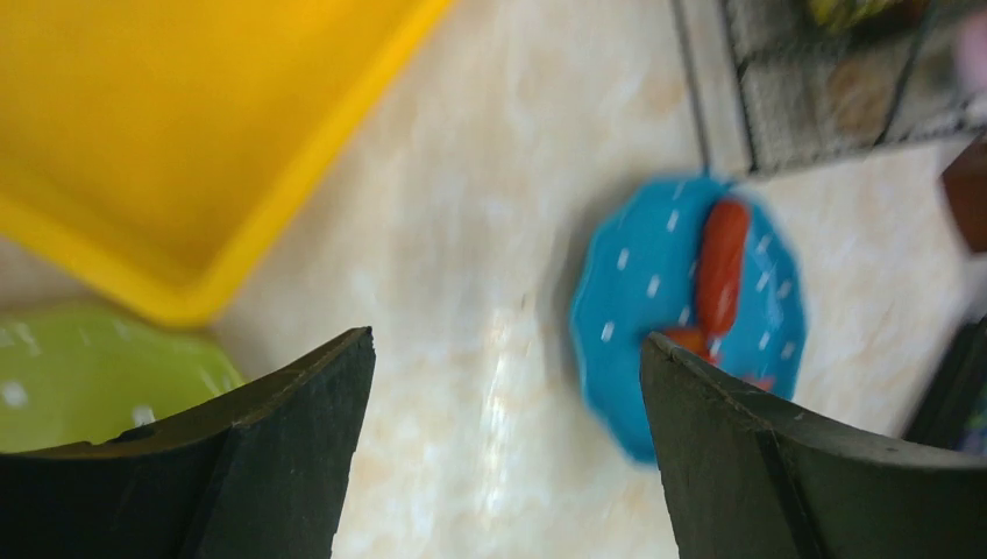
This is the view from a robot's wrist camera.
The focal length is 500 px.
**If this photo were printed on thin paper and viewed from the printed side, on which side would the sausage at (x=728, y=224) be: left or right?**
Right

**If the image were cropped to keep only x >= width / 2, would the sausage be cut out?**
No

